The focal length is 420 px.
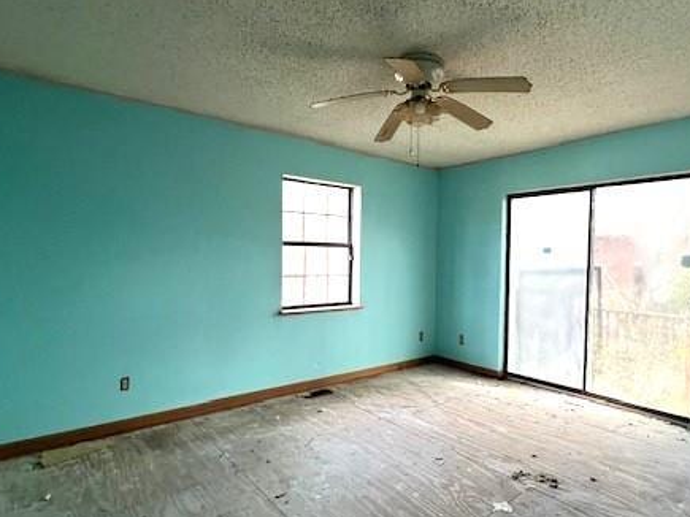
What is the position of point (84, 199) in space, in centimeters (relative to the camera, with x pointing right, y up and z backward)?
(-184, 42, -321)

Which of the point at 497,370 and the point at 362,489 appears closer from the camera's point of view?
the point at 362,489

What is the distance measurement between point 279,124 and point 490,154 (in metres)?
2.33

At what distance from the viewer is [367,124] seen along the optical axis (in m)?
3.74

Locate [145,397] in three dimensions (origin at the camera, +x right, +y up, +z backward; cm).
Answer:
(-154, -109, -342)

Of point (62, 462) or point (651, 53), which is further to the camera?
point (62, 462)

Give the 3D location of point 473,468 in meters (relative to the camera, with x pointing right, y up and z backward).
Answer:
(0.84, -1.37, -2.63)

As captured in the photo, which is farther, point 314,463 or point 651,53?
point 314,463

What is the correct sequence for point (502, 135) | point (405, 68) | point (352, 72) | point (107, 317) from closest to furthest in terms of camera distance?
point (405, 68), point (352, 72), point (107, 317), point (502, 135)

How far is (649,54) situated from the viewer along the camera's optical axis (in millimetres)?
2276

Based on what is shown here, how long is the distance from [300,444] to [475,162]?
144 inches

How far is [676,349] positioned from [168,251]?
4289 millimetres

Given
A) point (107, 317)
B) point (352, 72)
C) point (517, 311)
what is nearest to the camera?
point (352, 72)

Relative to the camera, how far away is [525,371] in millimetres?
4522

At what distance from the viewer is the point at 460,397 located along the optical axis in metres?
4.04

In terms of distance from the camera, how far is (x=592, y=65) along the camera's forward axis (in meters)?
2.44

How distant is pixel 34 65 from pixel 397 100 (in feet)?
7.68

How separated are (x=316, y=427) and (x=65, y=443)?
5.71 ft

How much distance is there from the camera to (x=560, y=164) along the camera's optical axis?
4.14 metres

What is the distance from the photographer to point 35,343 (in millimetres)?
3026

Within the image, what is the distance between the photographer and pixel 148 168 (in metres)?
3.45

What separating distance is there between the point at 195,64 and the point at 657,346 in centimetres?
419

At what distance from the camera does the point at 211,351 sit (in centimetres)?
374
